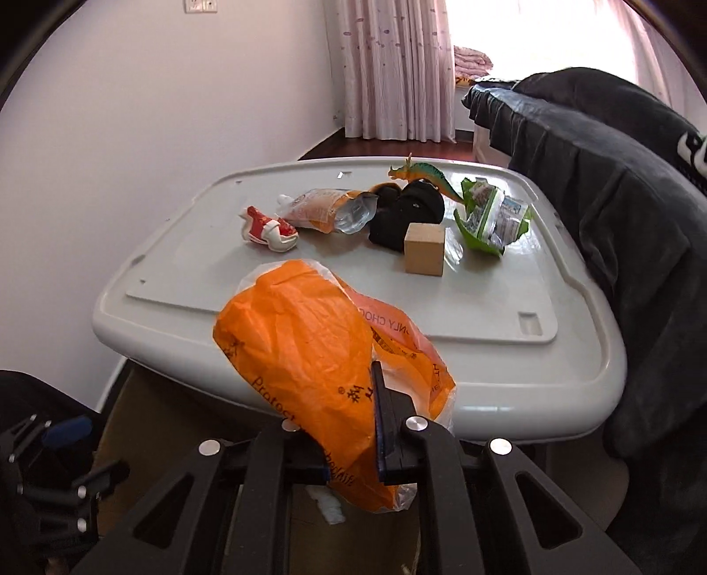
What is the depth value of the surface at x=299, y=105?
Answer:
About 1.201 m
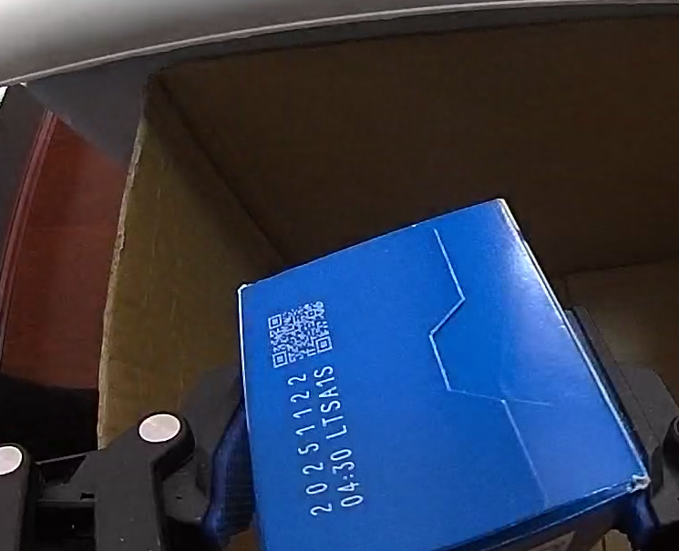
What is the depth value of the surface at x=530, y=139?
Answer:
About 0.253 m
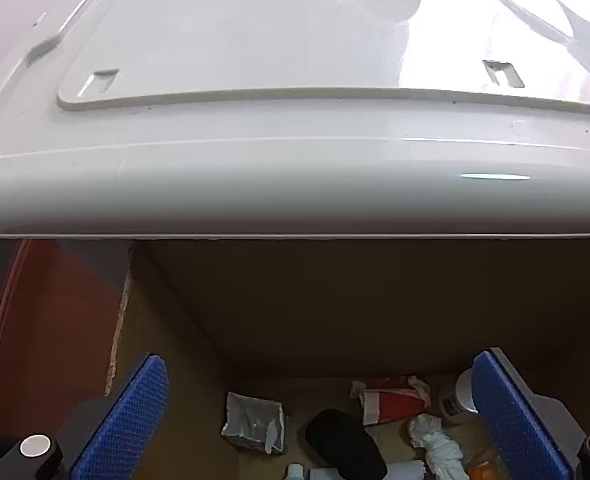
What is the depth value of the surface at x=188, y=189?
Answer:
About 0.176 m
